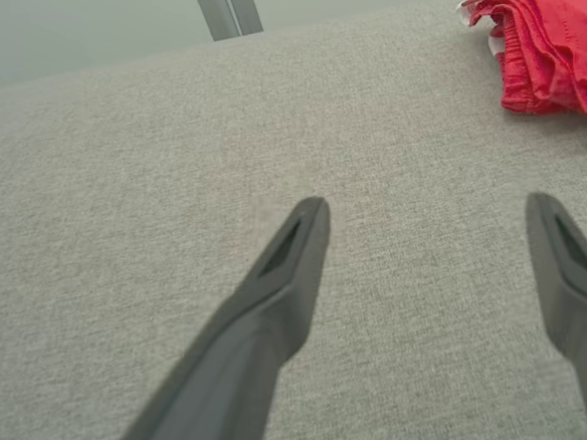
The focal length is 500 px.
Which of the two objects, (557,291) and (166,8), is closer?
(557,291)

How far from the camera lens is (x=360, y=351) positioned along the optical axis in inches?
7.28

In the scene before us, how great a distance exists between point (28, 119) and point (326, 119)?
224 mm

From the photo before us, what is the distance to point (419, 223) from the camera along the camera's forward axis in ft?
0.711

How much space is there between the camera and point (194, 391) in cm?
7.0

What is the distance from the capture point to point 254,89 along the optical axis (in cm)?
33.8

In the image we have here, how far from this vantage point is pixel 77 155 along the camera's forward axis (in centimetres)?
32.6

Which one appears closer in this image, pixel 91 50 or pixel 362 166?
pixel 362 166

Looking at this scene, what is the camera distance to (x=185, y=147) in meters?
0.302

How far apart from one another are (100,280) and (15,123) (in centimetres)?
20.6

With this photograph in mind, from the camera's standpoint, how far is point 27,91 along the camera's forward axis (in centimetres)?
44.1

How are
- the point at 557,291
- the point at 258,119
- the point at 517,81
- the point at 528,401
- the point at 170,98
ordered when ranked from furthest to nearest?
1. the point at 170,98
2. the point at 258,119
3. the point at 517,81
4. the point at 528,401
5. the point at 557,291

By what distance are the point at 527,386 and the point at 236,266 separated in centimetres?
12.7

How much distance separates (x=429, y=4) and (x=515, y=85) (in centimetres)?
22.1

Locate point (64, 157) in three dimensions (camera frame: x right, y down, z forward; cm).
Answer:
(-13.4, -3.9, 32.8)

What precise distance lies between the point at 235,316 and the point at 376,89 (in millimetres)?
250

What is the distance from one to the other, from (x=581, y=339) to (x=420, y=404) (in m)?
0.105

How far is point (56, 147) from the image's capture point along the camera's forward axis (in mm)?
339

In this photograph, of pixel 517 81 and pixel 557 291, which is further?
pixel 517 81

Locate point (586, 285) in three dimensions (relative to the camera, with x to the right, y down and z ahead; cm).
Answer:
(4.7, 1.1, 7.4)

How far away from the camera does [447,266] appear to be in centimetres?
19.7

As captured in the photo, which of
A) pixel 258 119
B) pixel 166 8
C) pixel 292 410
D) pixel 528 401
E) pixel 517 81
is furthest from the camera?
pixel 166 8

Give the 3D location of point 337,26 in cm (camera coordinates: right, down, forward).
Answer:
(3.5, -16.6, 41.6)
